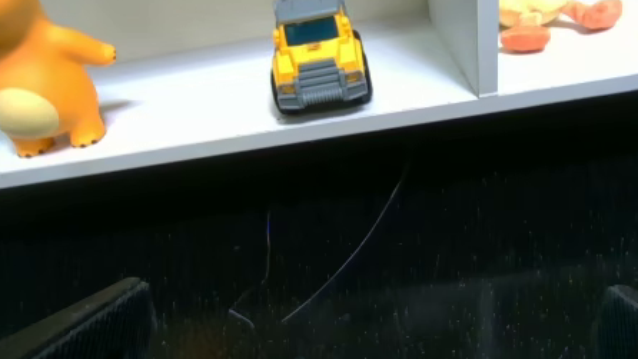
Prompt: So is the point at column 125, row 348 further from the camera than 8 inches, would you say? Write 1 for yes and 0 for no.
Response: 0

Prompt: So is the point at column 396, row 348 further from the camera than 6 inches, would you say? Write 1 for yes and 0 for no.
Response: 1

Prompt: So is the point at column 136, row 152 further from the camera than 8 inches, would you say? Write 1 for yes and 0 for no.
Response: 1

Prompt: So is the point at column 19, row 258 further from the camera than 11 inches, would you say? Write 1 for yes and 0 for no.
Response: 1

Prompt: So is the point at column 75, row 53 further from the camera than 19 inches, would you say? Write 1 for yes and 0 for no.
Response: 0

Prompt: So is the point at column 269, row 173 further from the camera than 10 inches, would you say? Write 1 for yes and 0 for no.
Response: 1

